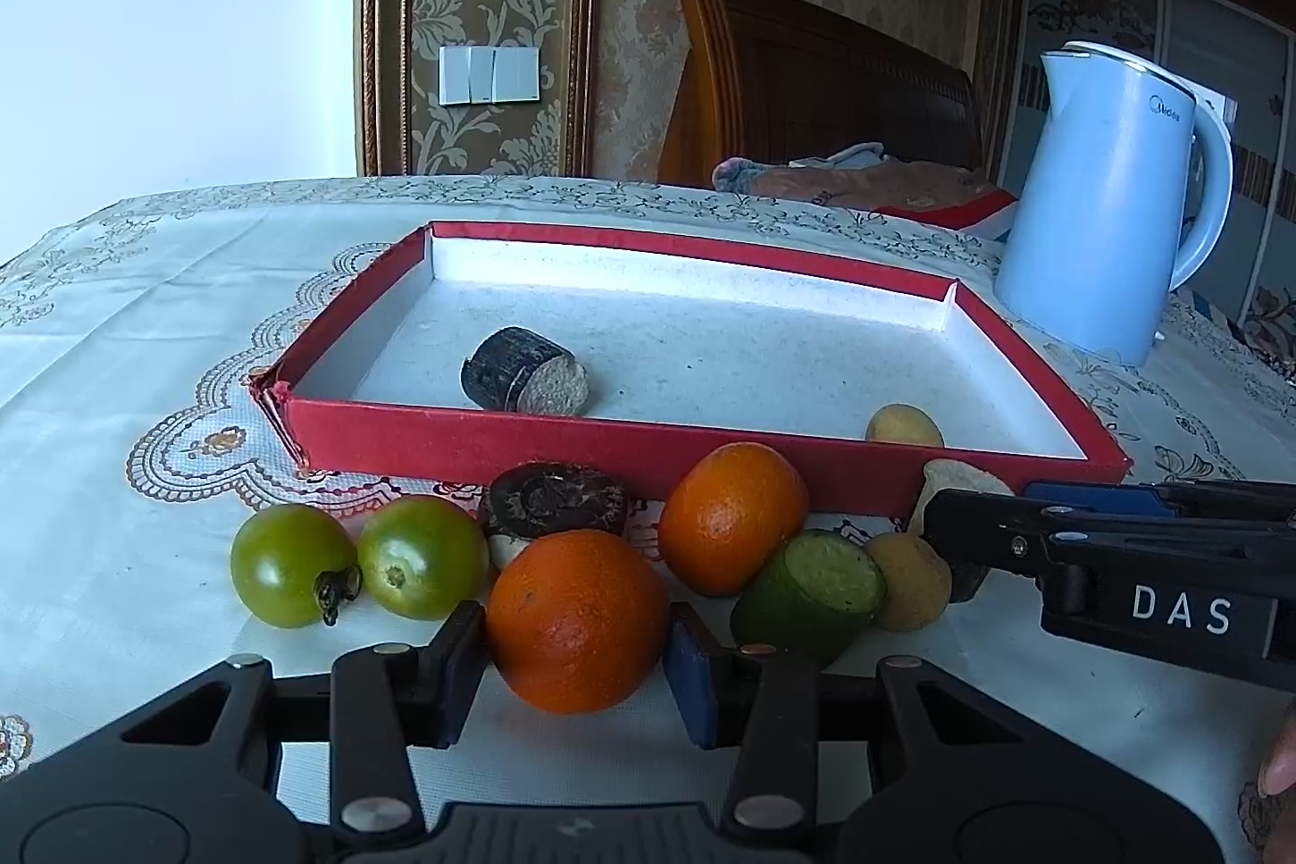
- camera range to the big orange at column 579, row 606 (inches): 5
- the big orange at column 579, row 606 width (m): 0.04
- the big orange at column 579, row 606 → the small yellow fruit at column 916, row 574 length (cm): 10
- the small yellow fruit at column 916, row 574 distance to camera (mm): 165
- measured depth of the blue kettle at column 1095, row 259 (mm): 357
